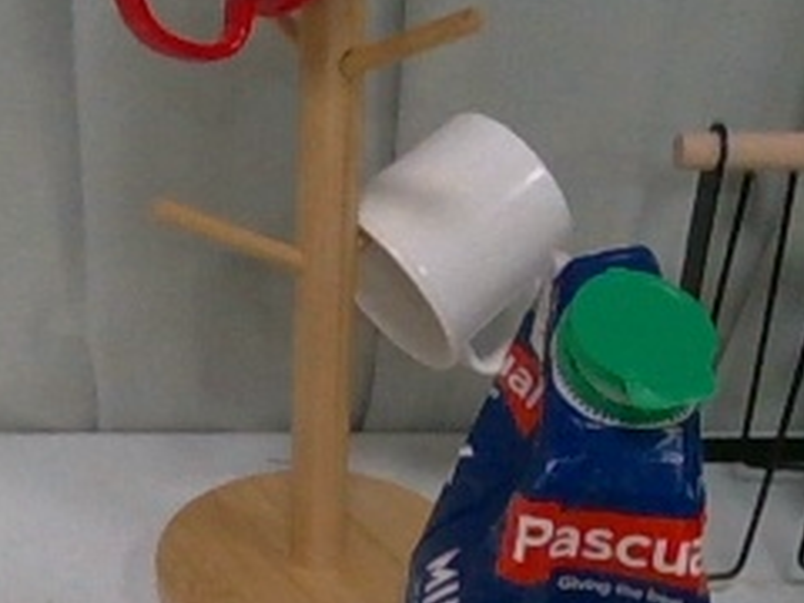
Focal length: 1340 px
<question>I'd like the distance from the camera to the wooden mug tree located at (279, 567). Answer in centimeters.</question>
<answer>It's about 52 cm away.</answer>
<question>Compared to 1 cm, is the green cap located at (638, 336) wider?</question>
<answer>yes</answer>
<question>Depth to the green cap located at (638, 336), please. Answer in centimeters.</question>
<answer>The depth is 27 cm.</answer>
